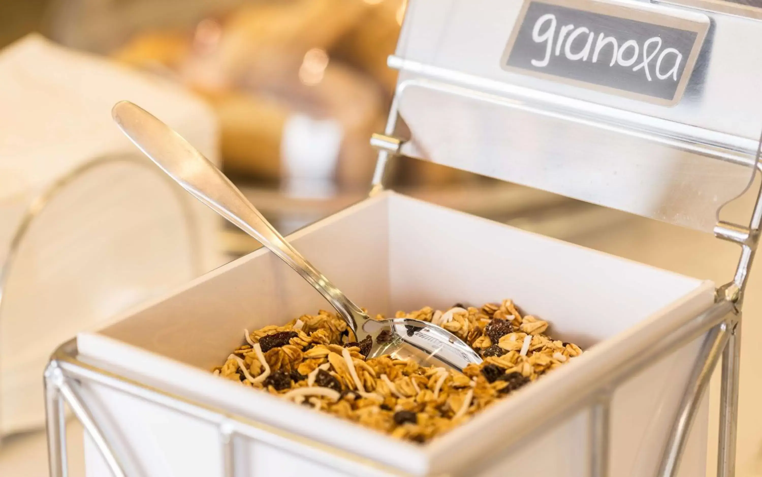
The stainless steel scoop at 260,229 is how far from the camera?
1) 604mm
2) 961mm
1) 604mm

